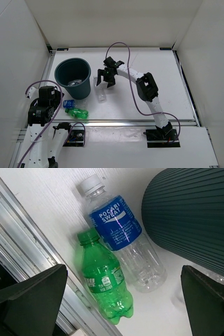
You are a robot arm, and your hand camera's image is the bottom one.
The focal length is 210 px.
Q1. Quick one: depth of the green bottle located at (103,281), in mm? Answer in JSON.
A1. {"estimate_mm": 321}

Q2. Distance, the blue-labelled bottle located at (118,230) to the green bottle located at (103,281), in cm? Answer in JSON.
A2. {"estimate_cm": 8.0}

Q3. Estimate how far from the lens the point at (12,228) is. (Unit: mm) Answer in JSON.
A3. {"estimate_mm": 331}

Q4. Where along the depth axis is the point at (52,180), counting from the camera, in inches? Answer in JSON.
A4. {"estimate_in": 13.0}

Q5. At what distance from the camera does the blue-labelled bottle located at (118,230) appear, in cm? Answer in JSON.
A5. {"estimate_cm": 31.3}

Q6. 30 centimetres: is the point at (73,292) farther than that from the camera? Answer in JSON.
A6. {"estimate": true}

